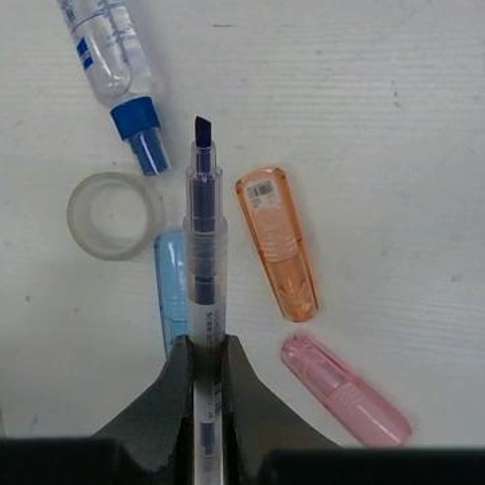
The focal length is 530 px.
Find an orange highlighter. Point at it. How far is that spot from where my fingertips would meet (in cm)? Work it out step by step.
Where the fingertips would meet: at (211, 335), depth ~ 14.9 cm
Orange highlighter: at (263, 192), depth ~ 27.5 cm
Ahead = object depth - fingertip depth = 27.5 - 14.9 = 12.6 cm
Right of the fingertips ~ 2.6 cm
Down from the fingertips ~ -5.9 cm
Straight-line distance = sqrt(ahead**2 + right**2 + down**2) = sqrt(12.6**2 + 2.6**2 + (-5.9)**2) = 14.2 cm
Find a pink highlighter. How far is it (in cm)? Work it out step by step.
Location: (368, 417)
Edge pixels: (327, 409), (358, 378)
Apparent size = sqrt((358 - 327)**2 + (409 - 378)**2) = 44 px
Actual size ~ 2.5 cm
Distance from the camera = focal length * actual size / apparent size = 530 * 2.5 / 44 = 30.1 cm
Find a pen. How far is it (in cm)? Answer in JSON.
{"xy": [203, 219], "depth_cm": 11.5}
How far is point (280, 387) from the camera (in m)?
0.308
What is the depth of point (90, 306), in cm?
32.0
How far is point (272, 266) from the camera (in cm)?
28.4
